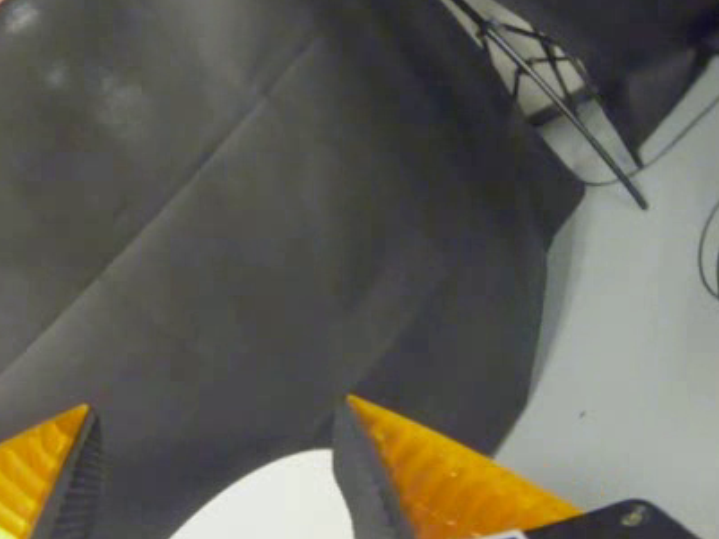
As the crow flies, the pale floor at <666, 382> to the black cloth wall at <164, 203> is 30.2 in.
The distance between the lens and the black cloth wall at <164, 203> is 29.1 in.
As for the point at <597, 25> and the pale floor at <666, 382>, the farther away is the point at <597, 25>.
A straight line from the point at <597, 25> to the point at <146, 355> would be 41.3 in long.
